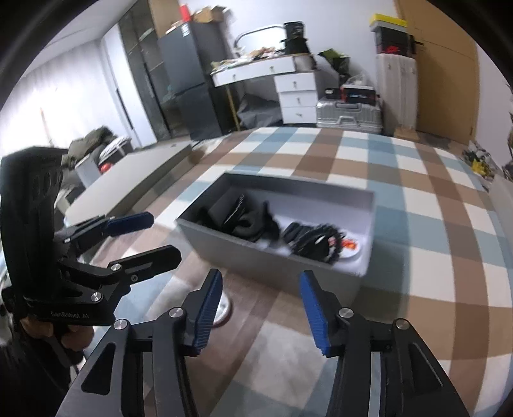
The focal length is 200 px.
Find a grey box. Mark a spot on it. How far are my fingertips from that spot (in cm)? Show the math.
Where the fingertips would meet: pixel (264, 277), depth: about 12.9 cm
Grey box: pixel (310, 201), depth: about 21.6 cm
Ahead = object depth - fingertip depth = 21.6 - 12.9 = 8.7 cm
Right of the fingertips: about 5.3 cm
Down from the fingertips: about -6.0 cm
Total distance = sqrt(ahead^2 + right^2 + down^2) = sqrt(8.7^2 + 5.3^2 + (-6.0)^2) = 11.8 cm
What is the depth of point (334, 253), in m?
0.177
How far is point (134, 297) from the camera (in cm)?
20.4
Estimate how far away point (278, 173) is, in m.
0.344
